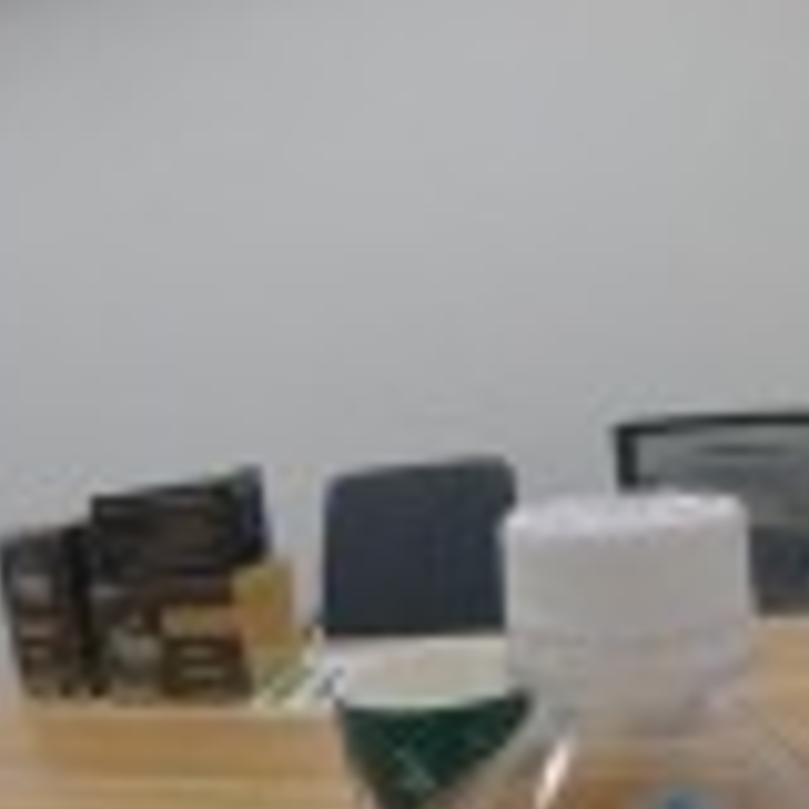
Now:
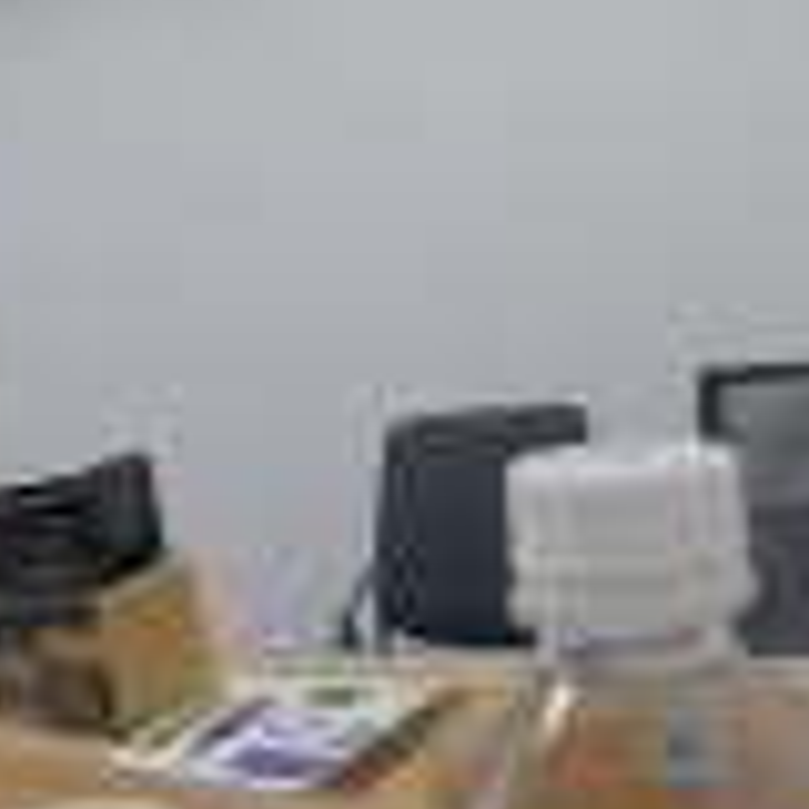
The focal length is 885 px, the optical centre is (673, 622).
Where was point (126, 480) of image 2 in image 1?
[247, 487]
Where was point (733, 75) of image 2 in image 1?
[633, 161]
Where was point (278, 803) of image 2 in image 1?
hidden
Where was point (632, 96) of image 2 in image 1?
[544, 179]
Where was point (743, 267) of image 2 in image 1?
[642, 333]
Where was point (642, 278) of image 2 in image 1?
[553, 344]
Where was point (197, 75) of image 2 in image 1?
[139, 147]
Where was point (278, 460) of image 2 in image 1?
hidden
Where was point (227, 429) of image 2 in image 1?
hidden
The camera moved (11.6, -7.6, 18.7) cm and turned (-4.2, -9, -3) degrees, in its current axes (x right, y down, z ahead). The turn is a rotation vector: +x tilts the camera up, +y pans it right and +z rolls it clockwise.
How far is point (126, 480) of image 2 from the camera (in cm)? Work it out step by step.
In image 1: (247, 487)
Lens distortion: too large to triangulate
Estimated depth ≈ 44.9 cm
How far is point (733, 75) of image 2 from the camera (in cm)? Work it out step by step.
In image 1: (633, 161)
Lens distortion: too large to triangulate
Estimated depth ≈ 138.7 cm
